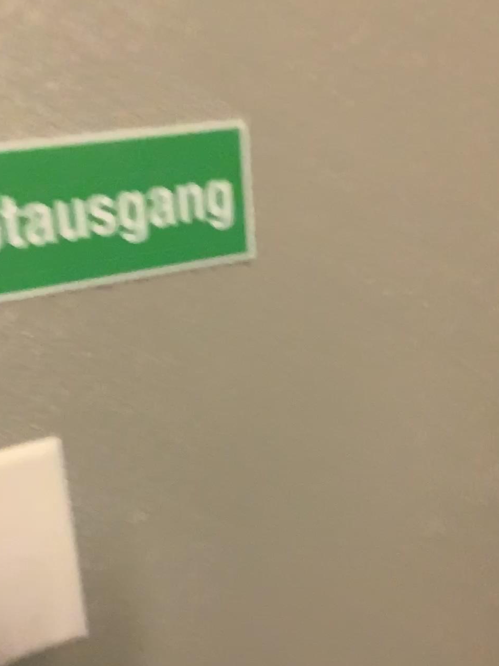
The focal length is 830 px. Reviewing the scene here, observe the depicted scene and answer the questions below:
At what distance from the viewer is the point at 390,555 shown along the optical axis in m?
0.93

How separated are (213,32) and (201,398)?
12.6 inches

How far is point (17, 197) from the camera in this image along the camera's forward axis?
65 cm

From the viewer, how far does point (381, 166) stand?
80 cm

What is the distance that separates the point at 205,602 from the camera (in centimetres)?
84

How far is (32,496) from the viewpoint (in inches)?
28.2

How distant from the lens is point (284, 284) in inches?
31.2

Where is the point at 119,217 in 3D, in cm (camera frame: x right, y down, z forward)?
(-11, -10, 70)

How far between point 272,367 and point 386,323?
0.13 metres

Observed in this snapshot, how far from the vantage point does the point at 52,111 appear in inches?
25.7

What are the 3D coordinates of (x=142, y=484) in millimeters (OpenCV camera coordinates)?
(-100, 143, 770)

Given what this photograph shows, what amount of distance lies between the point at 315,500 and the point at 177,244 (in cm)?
31

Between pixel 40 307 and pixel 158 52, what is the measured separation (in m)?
0.23

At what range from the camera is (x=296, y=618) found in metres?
0.90

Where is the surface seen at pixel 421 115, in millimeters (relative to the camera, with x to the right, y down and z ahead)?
(163, -205, 805)

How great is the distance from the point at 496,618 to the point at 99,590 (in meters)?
0.52

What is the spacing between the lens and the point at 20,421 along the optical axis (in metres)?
0.70
